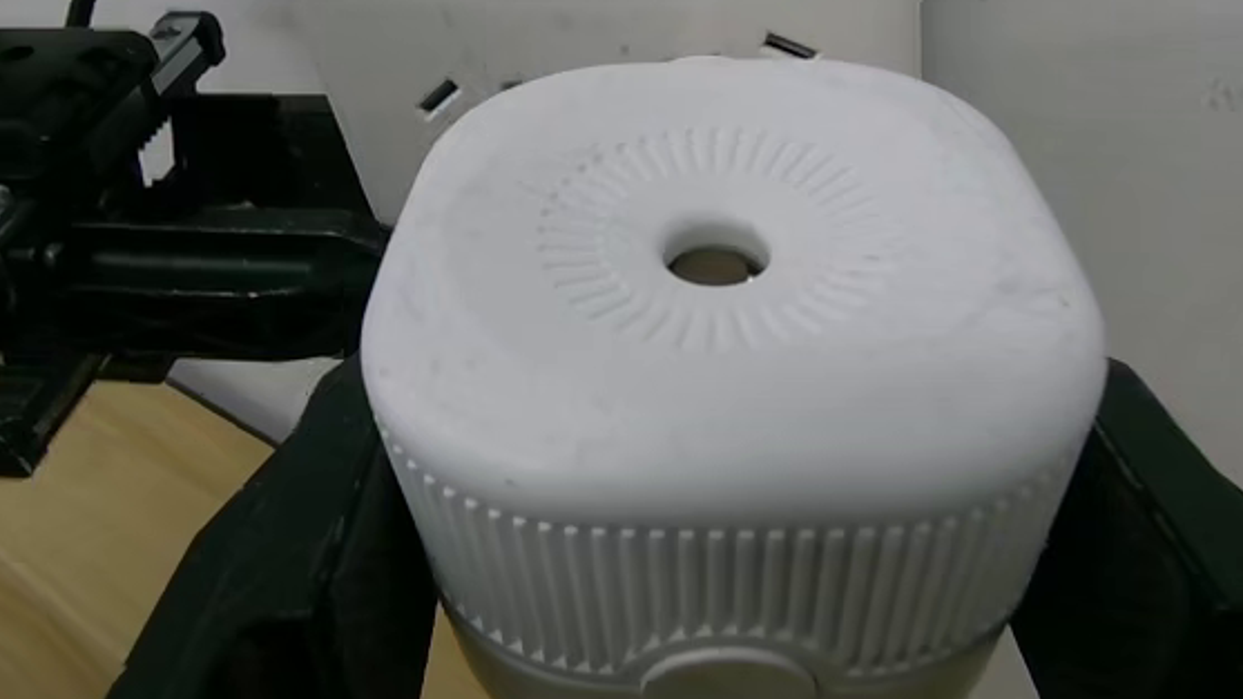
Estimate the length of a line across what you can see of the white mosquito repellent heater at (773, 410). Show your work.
Actual size ≈ 5.1 cm
Edges: (373, 410), (1092, 410)
Apparent size = 1092 - 373 = 719 px
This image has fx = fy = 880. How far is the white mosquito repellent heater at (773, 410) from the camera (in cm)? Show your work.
Depth = focal length · actual size / apparent size = 880 · 5.1 / 719 = 6.2 cm
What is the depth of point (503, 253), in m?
0.071
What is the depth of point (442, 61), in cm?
11.8
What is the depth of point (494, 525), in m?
0.059
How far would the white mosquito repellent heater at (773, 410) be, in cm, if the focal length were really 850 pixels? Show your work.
Depth = focal length · actual size / apparent size = 850 · 5.1 / 719 = 6.0 cm
